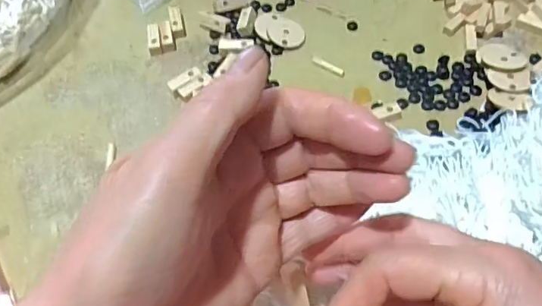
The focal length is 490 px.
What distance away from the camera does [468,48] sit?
1.391ft

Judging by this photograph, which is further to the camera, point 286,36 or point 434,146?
point 286,36

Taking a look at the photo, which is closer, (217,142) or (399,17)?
(217,142)

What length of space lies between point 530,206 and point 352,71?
17.8 centimetres

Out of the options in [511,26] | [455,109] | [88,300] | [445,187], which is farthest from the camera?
[511,26]

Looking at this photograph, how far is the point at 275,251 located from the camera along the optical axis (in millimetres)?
208

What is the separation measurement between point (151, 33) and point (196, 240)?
1.093 ft

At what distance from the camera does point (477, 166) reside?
344mm

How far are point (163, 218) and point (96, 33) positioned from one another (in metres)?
0.368

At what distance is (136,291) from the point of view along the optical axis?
148 mm

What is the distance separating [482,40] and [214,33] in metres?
0.239

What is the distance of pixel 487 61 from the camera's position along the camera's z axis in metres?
0.405

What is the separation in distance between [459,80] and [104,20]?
1.083 ft

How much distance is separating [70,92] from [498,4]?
0.384m

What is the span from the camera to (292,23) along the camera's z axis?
45.2 centimetres

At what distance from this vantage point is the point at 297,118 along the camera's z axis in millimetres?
191

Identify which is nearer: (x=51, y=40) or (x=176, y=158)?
(x=176, y=158)

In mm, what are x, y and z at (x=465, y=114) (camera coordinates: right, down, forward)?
(154, -31, 388)

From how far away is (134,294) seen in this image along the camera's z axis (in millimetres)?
148

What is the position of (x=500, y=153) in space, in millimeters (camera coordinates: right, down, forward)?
(163, 0, 347)

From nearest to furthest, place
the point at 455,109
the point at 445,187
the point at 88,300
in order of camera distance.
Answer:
the point at 88,300
the point at 445,187
the point at 455,109

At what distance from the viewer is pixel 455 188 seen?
1.069 ft

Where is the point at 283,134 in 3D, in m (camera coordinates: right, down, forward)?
(0.005, -0.007, 0.194)
